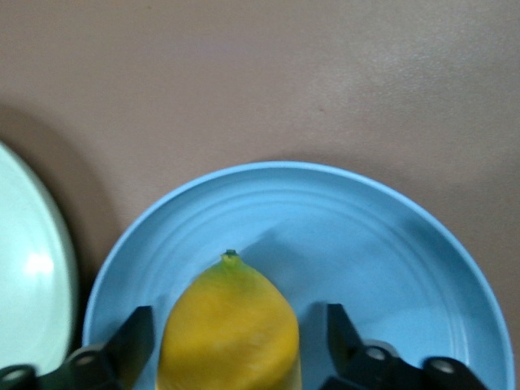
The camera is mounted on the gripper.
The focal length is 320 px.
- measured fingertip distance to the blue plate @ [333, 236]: 6.3 cm.
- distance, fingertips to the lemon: 4.7 cm.
